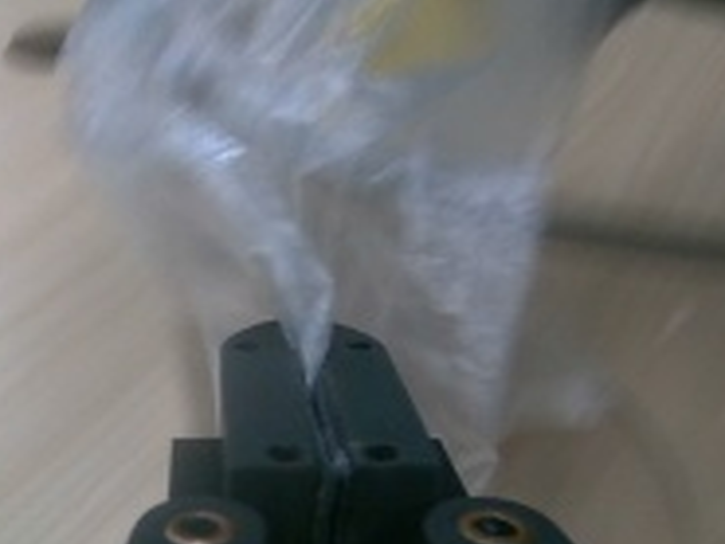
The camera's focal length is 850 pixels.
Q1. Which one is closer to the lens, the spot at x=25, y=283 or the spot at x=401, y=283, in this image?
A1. the spot at x=401, y=283

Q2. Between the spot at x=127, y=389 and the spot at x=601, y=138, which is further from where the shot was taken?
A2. the spot at x=601, y=138

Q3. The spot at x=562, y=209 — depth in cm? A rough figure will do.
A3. 37 cm

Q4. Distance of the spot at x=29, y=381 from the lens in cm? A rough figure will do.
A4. 27 cm

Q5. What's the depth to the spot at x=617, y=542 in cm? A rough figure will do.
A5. 25 cm

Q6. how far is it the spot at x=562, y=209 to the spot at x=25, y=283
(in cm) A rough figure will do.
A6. 22 cm

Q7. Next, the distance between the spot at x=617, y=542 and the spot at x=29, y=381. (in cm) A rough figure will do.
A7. 19 cm

